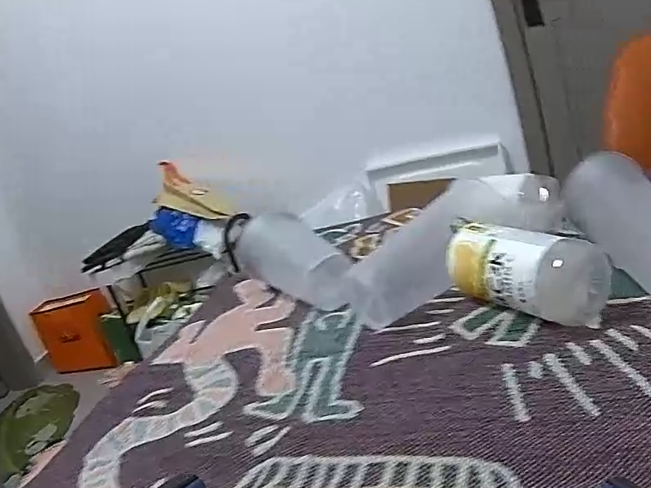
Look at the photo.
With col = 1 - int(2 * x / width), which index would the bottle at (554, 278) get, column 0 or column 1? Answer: Column 0
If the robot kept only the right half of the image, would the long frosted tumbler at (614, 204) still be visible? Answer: Yes
